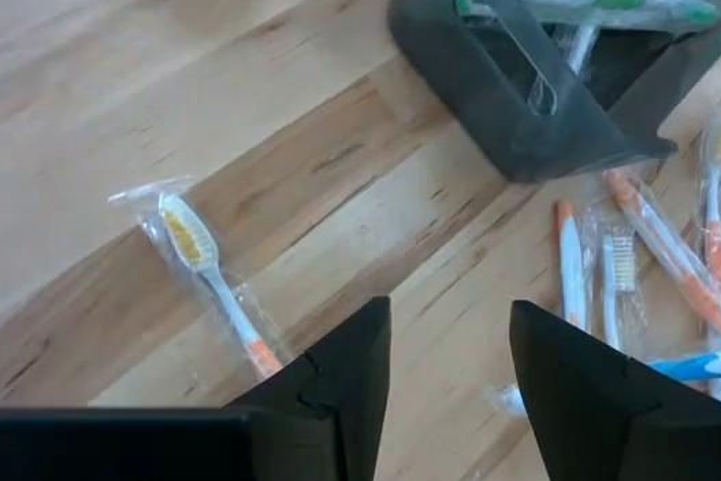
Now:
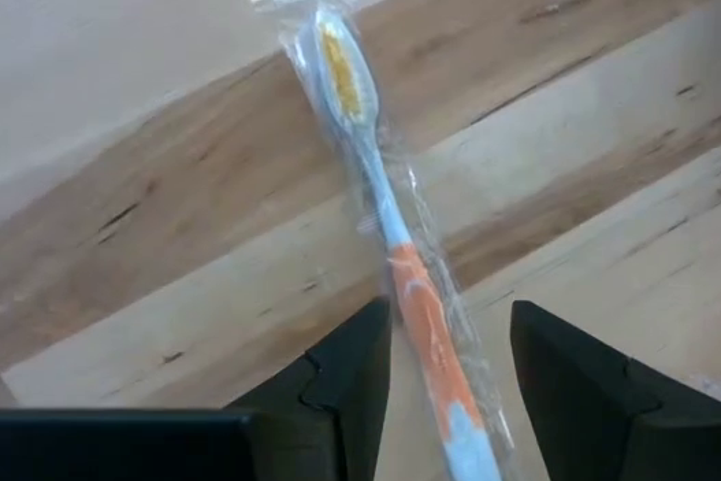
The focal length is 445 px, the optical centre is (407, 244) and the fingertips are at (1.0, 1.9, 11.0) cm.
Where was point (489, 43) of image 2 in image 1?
[293, 189]
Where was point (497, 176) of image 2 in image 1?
[318, 277]
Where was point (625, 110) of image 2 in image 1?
[399, 214]
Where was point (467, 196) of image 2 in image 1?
[298, 296]
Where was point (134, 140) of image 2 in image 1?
[27, 311]
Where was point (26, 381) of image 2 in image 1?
out of view
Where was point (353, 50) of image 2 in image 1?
[191, 217]
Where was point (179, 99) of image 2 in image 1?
[62, 273]
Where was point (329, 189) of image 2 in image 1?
[192, 315]
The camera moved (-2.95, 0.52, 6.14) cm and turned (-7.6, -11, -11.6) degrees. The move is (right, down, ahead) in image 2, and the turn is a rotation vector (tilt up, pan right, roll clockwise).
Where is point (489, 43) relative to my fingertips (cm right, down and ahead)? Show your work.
In image 1: (293, 189)
Lens distortion: small
Corrected for the turn = (293, 189) rotated by (7.6, 11, 11.6) degrees = (398, 117)
Disparity in x = 398 - 489 = -91 px
Pixels from centre = 398 - 407 = -9 px
Depth = (focal length * move right - pixels from centre * move ahead) / disparity = (445 * (-2.95) - (-9) * 6.14) / (-91) = (-1312.75 - (-55.26)) / (-91) = -1257.49 / (-91) = 13.8 cm
Right of the camera = (x - centre x) * depth / focal length = (489 - 407) * 13.8 / 445 = 2.5 cm
Down from the camera = (y - centre y) * depth / focal length = (43 - 244) * 13.8 / 445 = -6.2 cm
From the fingertips = (right, down, depth) - fingertips = (2.5, -6.2, 13.8) - (1.0, 1.9, 11.0) = (1.5, -8.1, 2.8) cm
Between the fingers? no
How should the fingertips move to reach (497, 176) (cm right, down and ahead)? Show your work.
In image 1: (318, 277)
Lens distortion: small
Corrected for the turn = (318, 277) rotated by (7.6, 11, 11.6) degrees = (405, 208)
Disparity in x = 405 - 497 = -92 px
Pixels from centre = 405 - 407 = -2 px
Depth = (focal length * move right - pixels from centre * move ahead) / disparity = (445 * (-2.95) - (-2) * 6.14) / (-92) = (-1312.75 - (-12.28)) / (-92) = -1300.47 / (-92) = 14.1 cm
Right of the camera = (x - centre x) * depth / focal length = (497 - 407) * 14.1 / 445 = 2.9 cm
Down from the camera = (y - centre y) * depth / focal length = (176 - 244) * 14.1 / 445 = -2.2 cm
From the fingertips = (right, down, depth) - fingertips = (2.9, -2.2, 14.1) - (1.0, 1.9, 11.0) = (1.9, -4.1, 3.1) cm
Between the fingers? no
